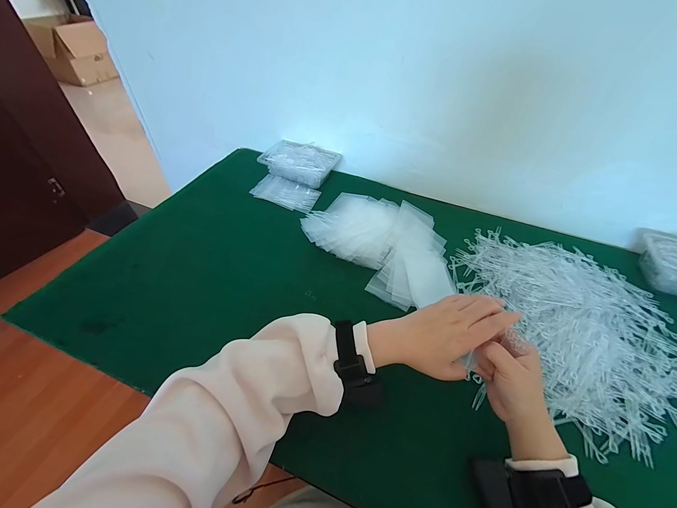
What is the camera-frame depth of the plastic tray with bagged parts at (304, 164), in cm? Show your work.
Edge pixels: (264, 151), (329, 173)
Physical span across the line of sight ≈ 17.5 cm
Span in pixels = sqrt((329 - 264)^2 + (173 - 151)^2) = 69 px
Focal length ≈ 290 px
Depth = focal length * physical span / span in pixels = 290 * 17.5 / 69 = 73.6 cm
